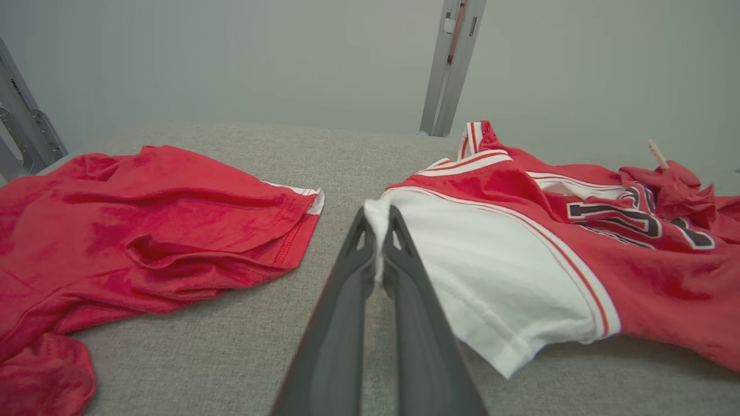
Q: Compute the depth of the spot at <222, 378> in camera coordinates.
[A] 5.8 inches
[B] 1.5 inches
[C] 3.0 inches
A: [A]
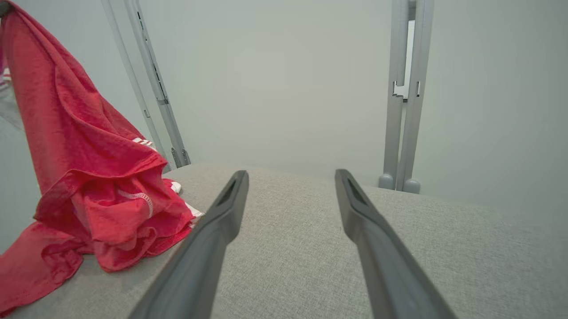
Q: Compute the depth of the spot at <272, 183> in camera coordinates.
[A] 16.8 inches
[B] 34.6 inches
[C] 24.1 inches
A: [A]
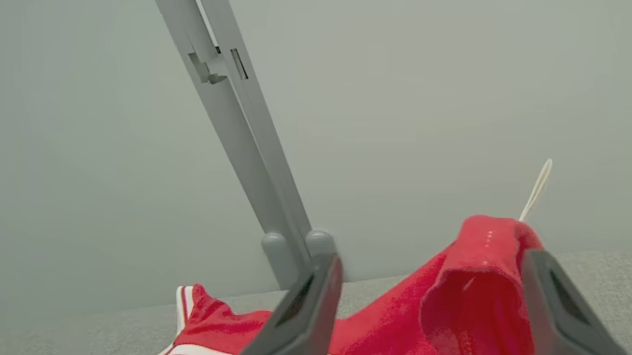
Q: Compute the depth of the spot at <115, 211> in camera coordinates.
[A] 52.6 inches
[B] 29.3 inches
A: [B]
